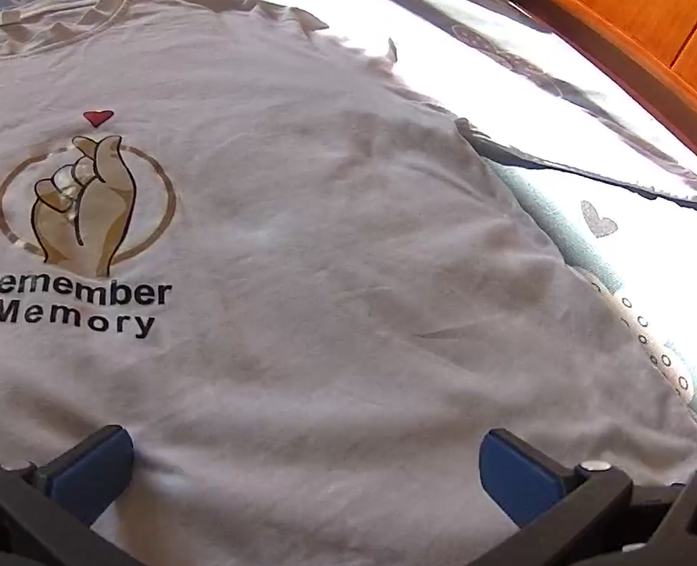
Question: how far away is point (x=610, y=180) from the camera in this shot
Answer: It's 409 millimetres away.

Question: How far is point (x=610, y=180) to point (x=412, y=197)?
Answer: 226 millimetres or so.

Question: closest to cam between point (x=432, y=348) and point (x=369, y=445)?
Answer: Point (x=369, y=445) is nearer.

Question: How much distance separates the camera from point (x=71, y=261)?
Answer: About 180 millimetres.

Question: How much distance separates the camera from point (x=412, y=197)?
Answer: 284 millimetres, roughly.

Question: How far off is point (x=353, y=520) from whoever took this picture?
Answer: Estimated at 155 millimetres.

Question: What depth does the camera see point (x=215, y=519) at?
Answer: I'd estimate 140 millimetres.

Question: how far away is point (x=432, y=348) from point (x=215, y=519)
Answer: Around 112 millimetres.

